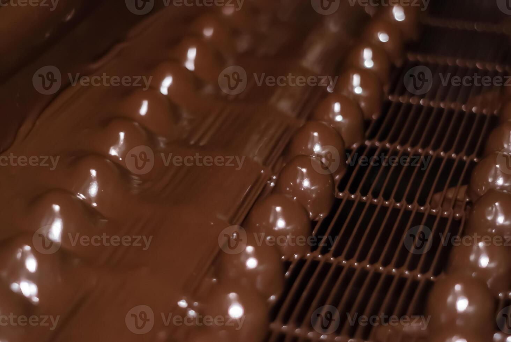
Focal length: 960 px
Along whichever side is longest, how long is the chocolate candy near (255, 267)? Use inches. 1.0 inches
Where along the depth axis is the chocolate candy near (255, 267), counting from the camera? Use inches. 14.9 inches
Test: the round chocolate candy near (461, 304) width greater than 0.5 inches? Yes
